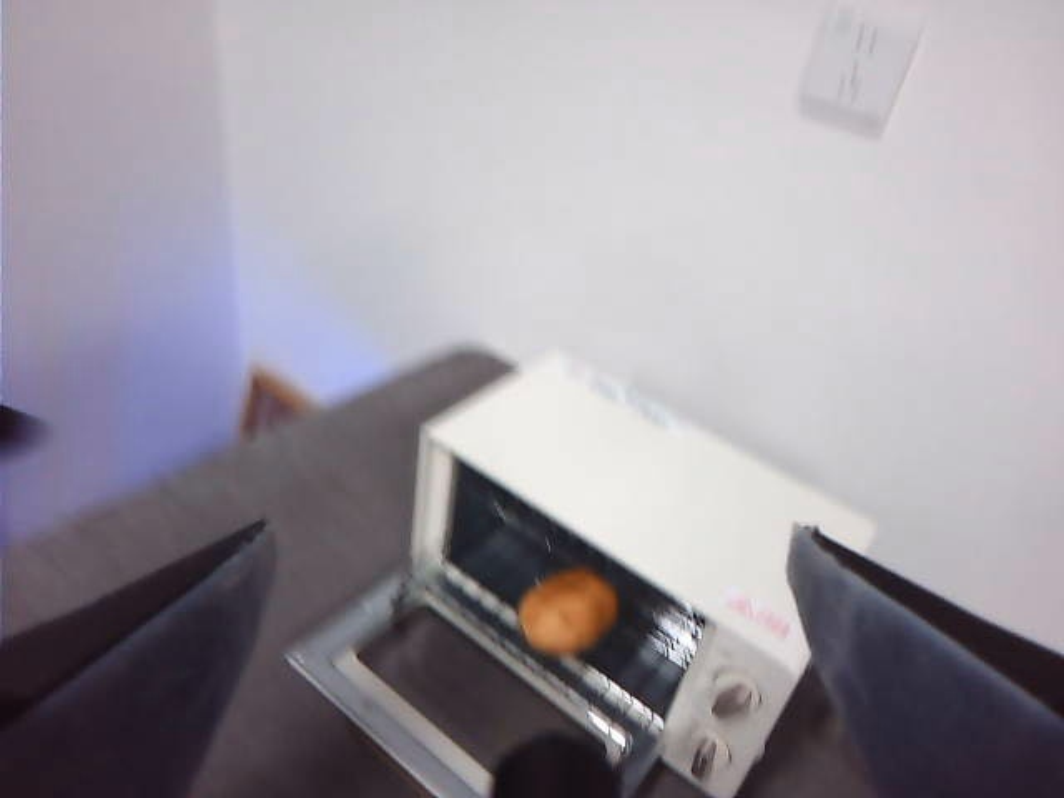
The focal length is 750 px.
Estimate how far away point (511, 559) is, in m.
0.720
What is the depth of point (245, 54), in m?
1.238
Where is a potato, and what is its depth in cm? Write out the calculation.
Position in the image: (569, 610)
Edges: (526, 640), (610, 584)
Size in pixels = sqrt((610 - 526)^2 + (640 - 584)^2) = 101 px
Physical size: about 8.4 cm
Distance from the camera = focal length * physical size / size in pixels = 750 * 8.4 / 101 = 62.4 cm
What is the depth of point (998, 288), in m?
0.706
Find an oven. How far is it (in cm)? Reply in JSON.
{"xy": [649, 482], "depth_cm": 65.2}
